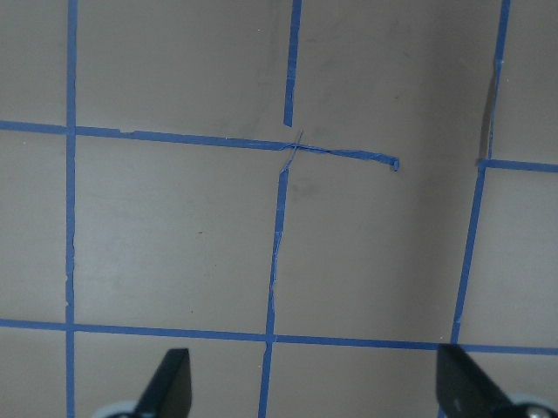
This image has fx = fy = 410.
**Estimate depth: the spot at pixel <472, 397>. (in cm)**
About 11.8 centimeters.

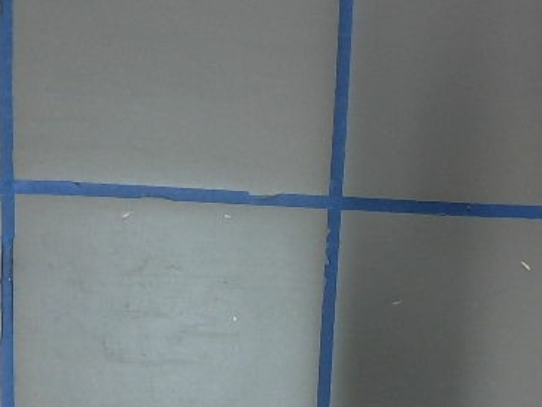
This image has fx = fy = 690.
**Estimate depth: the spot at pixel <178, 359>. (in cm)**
About 52.8 centimeters.

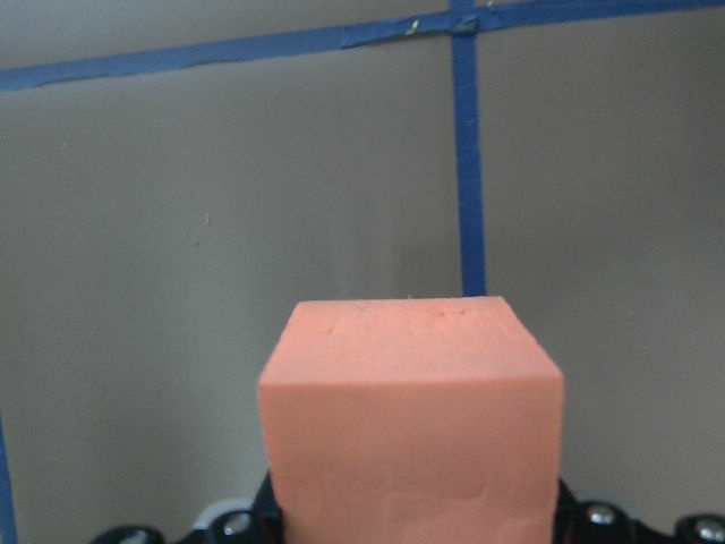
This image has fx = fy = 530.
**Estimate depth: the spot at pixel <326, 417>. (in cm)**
About 10.1 centimeters.

